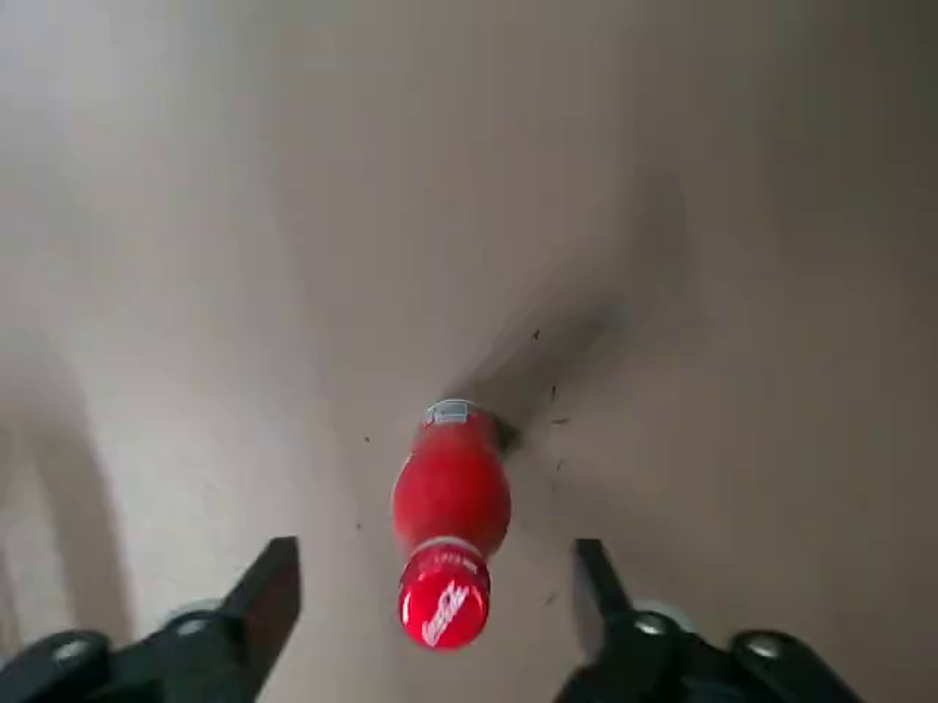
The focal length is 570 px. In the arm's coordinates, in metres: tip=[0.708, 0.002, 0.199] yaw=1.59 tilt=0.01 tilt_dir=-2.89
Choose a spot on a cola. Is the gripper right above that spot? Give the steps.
Cola: pixel (450, 522)
Where the gripper would land: (450, 471)
Gap right in the image ≈ 0.001 m
Gap up in the image ≈ -0.010 m
Image right, in the arm's axes = (cos(yaw), sin(yaw)) = (cos(1.59), sin(1.59)) = (-0.019, 1.000)
Image up, in the arm's axes = (-sin(yaw), cos(yaw)) = (-1.000, -0.019)
Move = gap right × image right + gap up × image up = 0.001 × (-0.019, 1.000) + (-0.010) × (-1.000, -0.019) = (0.010, 0.001) m
Target = tip + move = (0.708, 0.002) + (0.010, 0.001) = (0.718, 0.003) m
Distance to move = √(0.010² + 0.001²) = 0.010 m
Lined up (within 0.02 m)? 0.010 < 0.02, so yes
